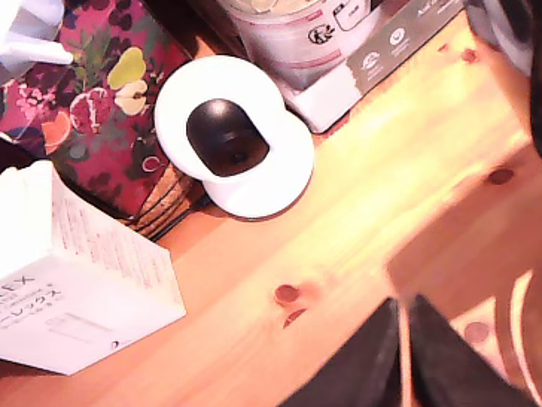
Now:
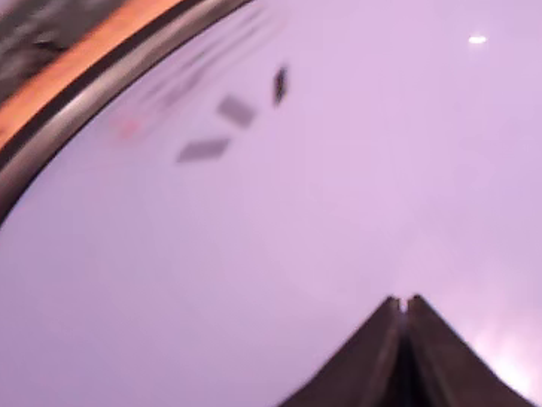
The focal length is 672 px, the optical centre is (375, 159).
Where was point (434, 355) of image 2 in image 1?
on the gripper
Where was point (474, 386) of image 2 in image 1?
on the gripper
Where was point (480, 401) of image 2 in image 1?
on the gripper
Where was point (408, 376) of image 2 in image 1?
on the gripper
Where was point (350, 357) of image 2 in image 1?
on the gripper
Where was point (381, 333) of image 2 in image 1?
on the gripper
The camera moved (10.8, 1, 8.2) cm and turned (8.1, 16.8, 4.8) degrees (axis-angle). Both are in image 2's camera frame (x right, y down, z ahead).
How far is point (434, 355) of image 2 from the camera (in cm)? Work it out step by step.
In image 1: it moves with the camera, so can't triangulate
Depth by eye ≈ 10.4 cm
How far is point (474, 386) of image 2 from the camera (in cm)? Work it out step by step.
In image 1: it moves with the camera, so can't triangulate
Depth by eye ≈ 9.3 cm
